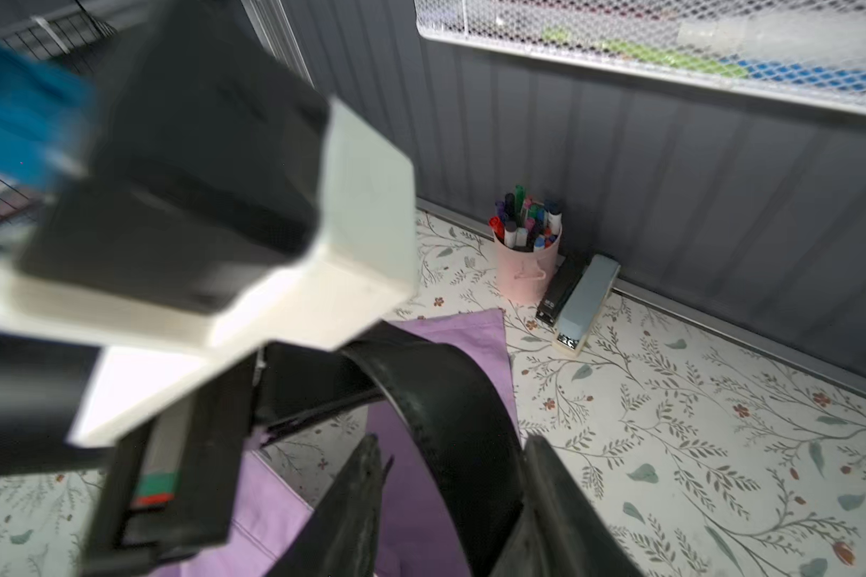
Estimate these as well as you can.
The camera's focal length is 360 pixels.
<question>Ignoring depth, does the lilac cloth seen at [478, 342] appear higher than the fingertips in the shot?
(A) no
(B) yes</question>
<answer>B</answer>
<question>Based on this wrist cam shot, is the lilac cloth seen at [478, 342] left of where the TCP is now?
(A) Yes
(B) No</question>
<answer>B</answer>
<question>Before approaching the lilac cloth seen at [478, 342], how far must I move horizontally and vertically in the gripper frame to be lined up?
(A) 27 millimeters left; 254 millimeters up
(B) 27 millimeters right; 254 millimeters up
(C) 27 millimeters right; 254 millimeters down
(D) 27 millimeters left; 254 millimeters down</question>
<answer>C</answer>
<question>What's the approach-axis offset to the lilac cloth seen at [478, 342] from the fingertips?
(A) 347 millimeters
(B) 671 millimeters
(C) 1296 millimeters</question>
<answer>A</answer>
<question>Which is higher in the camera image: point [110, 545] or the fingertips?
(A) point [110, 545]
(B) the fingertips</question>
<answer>B</answer>
